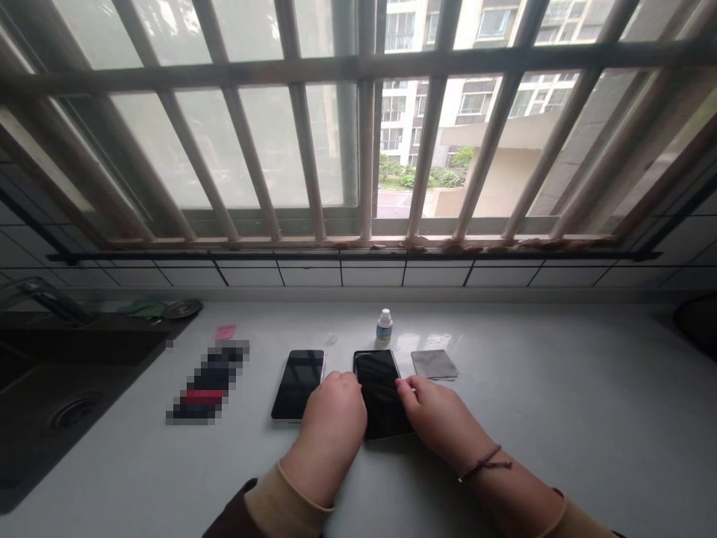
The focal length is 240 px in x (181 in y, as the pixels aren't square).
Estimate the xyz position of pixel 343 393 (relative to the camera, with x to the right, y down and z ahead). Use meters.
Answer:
(-0.021, 0.221, 0.318)

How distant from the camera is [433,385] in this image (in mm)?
351

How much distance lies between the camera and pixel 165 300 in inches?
24.43

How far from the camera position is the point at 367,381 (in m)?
0.426

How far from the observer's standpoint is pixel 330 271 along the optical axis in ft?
1.932

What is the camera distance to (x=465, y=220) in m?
0.501

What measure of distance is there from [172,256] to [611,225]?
0.974 m

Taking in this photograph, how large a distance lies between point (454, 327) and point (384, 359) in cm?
18.5

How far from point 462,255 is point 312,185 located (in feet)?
1.219

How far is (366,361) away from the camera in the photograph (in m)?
0.453

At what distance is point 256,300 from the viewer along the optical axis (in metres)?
0.611

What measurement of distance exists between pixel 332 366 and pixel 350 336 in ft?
0.295

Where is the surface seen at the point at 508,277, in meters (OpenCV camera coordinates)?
(0.361, 0.029, 0.592)

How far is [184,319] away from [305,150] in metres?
0.579

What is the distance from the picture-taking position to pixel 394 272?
1.917ft

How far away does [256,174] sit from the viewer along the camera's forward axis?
1.436ft

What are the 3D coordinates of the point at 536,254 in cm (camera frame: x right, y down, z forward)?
(38.9, -4.2, 54.0)
